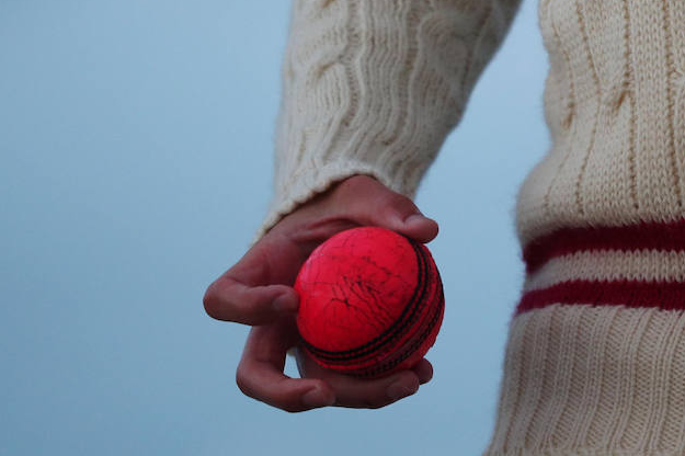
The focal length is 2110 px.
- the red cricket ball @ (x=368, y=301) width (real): 71mm
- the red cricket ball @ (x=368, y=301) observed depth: 969mm
